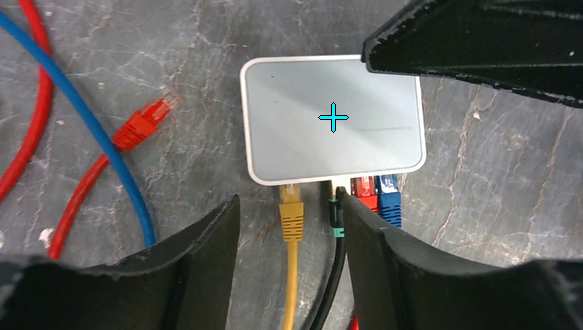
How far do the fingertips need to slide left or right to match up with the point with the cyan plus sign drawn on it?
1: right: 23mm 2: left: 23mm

1: right: 23mm

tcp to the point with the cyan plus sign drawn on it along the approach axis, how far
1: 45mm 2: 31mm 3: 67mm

1: 45mm

